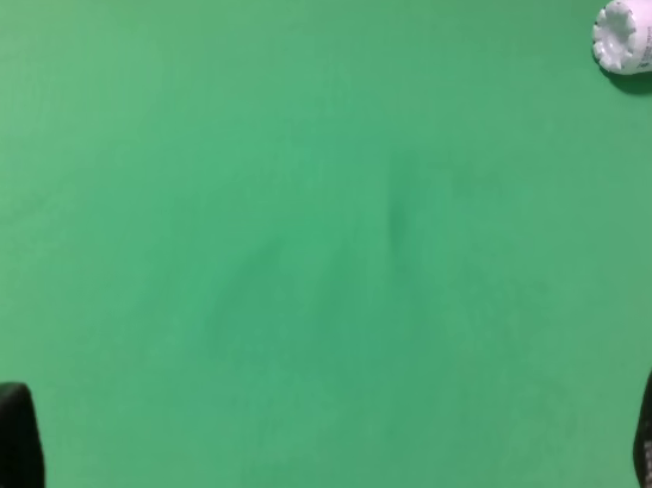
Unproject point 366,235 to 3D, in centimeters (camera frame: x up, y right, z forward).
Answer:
(0.5, 2.2, 39.7)

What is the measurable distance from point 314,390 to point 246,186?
0.124 metres

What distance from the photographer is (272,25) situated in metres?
0.471

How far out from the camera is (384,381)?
0.354m

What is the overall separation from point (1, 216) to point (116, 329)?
3.49 inches

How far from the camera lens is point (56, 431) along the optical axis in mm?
102

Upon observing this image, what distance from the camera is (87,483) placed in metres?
0.109

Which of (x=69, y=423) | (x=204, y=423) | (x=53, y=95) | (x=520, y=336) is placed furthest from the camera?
(x=53, y=95)

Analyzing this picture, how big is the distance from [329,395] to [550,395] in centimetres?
11.0

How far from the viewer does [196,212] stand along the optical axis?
15.34 inches

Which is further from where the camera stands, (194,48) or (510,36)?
(510,36)

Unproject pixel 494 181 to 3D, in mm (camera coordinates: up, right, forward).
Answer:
(37, 99, 429)

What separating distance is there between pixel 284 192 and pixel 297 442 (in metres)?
0.141

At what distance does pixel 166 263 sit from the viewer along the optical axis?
37.1cm

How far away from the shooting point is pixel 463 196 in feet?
1.377

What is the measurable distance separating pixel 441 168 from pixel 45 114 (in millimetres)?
229

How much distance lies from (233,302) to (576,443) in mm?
265

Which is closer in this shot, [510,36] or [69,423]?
[69,423]

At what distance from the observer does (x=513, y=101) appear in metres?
0.465

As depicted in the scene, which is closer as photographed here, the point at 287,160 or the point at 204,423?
the point at 204,423

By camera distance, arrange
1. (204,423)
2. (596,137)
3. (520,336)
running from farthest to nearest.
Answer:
(596,137), (520,336), (204,423)

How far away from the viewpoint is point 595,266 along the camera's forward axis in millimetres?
408

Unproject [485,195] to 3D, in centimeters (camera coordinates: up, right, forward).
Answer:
(2.8, 9.3, 42.3)
